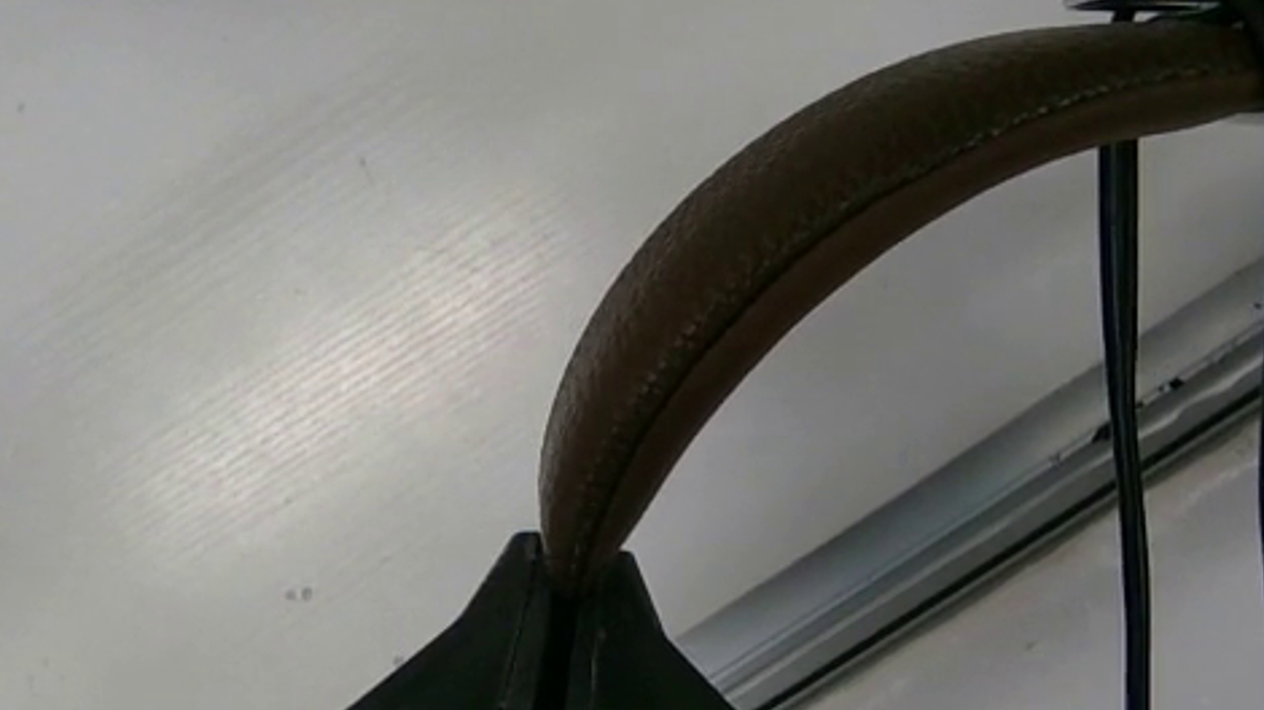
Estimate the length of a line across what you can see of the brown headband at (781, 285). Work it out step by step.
True size ~ 8.2 cm
Opposite edges: (543, 453), (1150, 25)
Apparent size = sqrt((1150 - 543)**2 + (453 - 25)**2) = 743 px
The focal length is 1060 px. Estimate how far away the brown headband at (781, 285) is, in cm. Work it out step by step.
Depth = focal length * true size / apparent size = 1060 * 8.2 / 743 = 11.7 cm
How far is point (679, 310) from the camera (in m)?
0.110
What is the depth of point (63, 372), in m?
0.343
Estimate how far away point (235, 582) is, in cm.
35.3
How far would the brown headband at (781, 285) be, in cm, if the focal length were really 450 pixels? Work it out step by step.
Depth = focal length * true size / apparent size = 450 * 8.2 / 743 = 5.0 cm
